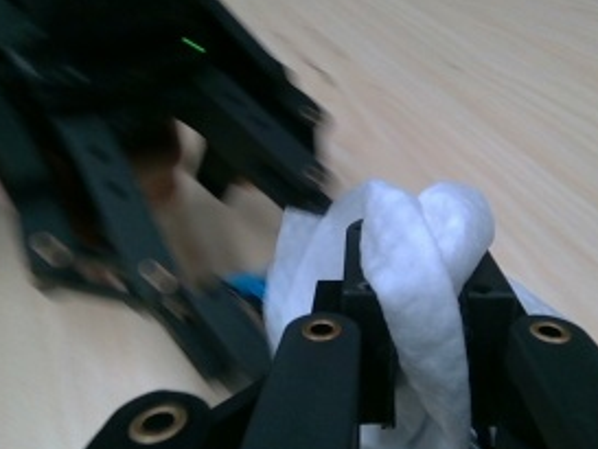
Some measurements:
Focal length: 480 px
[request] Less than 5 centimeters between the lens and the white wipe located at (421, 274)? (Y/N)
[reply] N
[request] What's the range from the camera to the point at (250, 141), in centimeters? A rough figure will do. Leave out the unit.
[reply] 15
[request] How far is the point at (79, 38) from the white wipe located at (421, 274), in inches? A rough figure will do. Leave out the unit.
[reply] 4
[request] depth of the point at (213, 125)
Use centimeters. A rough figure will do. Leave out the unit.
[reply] 15
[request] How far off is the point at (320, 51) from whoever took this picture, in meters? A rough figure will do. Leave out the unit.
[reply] 0.34
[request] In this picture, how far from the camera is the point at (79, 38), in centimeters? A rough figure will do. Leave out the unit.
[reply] 13
